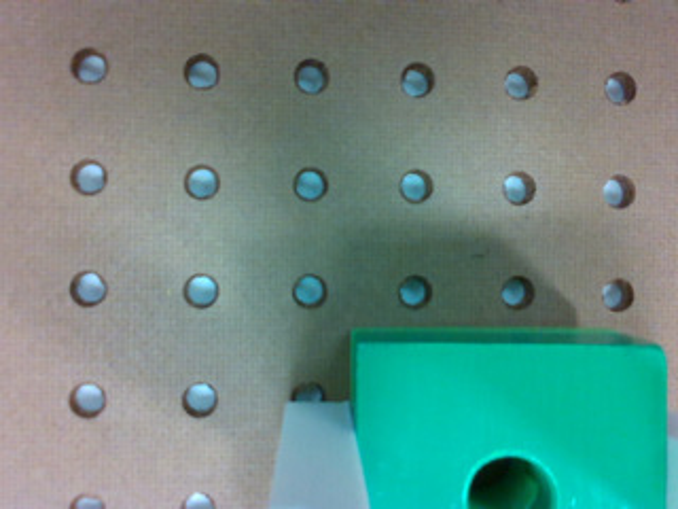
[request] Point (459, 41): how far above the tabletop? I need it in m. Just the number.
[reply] 0.000
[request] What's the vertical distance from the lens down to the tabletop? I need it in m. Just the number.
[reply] 0.149
